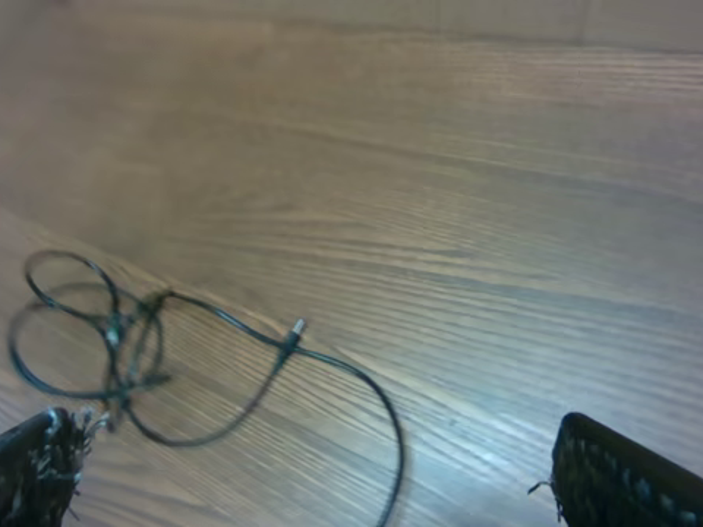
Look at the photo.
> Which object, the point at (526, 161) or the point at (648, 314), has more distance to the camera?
point at (526, 161)
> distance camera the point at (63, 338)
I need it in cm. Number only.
49.4
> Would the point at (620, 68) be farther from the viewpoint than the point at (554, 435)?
Yes
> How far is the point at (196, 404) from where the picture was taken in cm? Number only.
42.8
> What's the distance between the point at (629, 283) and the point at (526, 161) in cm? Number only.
13.9
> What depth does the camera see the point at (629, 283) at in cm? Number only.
38.3
